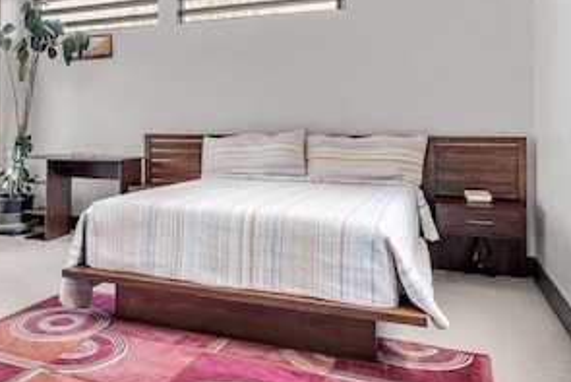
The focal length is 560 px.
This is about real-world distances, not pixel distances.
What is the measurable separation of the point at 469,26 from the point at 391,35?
553 mm

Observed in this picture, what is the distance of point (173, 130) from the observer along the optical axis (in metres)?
5.27

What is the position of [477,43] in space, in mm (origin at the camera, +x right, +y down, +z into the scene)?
(1422, -1157, 4660)

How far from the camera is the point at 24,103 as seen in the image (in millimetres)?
5572

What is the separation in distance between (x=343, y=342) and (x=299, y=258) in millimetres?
441

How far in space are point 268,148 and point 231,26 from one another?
1267 millimetres

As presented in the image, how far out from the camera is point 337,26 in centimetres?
484

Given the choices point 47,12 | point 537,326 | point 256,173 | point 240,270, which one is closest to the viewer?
point 240,270

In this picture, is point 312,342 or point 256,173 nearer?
point 312,342

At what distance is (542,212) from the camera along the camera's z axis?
170 inches

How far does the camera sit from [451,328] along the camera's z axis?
3400 mm

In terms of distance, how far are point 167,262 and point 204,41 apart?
282 cm

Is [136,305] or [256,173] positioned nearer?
[136,305]

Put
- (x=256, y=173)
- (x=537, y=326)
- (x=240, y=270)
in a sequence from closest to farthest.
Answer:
(x=240, y=270) → (x=537, y=326) → (x=256, y=173)

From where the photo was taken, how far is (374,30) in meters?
4.79

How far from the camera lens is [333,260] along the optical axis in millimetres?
2712

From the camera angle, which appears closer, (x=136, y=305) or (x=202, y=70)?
(x=136, y=305)

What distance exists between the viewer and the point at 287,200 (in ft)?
10.7

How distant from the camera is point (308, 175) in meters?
4.53

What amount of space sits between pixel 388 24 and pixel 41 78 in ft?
11.5

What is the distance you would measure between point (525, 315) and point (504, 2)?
2308 millimetres

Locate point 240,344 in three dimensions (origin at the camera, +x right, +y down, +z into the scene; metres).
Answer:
(-0.24, 0.75, 2.92)

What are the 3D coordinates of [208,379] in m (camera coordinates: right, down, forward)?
(-0.35, 0.79, 2.49)
